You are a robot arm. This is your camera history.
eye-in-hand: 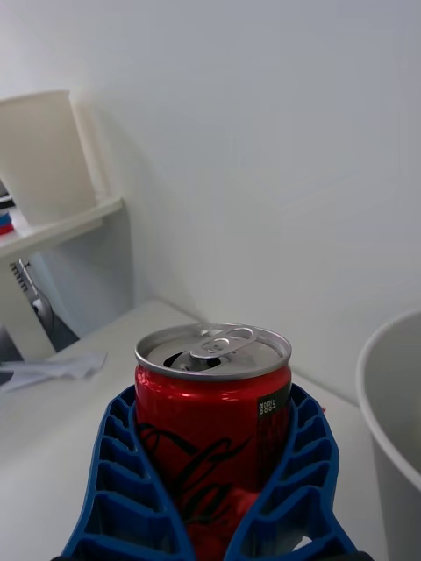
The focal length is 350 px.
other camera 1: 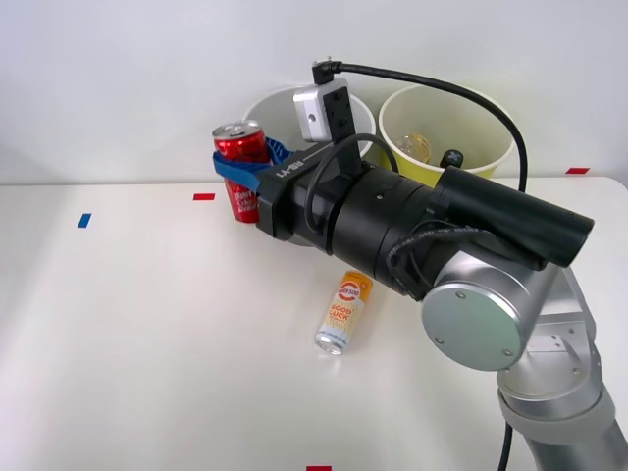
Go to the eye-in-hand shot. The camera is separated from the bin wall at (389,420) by 267 mm.
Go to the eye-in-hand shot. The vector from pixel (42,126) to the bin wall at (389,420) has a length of 774 mm.
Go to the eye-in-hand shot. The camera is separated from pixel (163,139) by 544 mm.
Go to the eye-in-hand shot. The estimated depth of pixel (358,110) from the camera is 298 mm.
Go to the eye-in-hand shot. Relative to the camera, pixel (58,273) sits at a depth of 1410 mm.
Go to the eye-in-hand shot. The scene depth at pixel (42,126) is 697 mm.
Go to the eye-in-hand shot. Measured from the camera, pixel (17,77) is 910 mm away.
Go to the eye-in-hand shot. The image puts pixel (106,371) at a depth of 681 mm.
